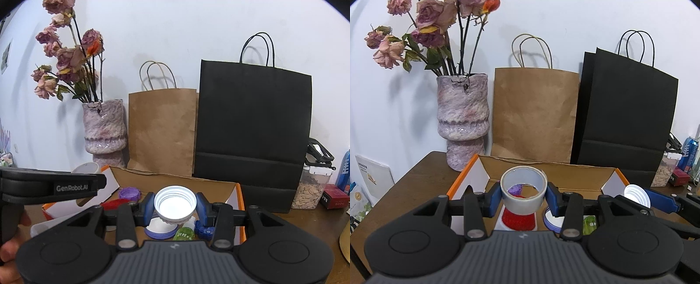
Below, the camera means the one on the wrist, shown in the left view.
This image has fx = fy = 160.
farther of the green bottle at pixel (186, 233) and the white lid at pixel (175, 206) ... The green bottle.
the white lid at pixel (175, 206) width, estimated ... 3.4 centimeters.
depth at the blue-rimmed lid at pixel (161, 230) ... 27.2 centimeters.
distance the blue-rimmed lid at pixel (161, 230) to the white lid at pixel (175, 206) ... 16.7 centimeters.
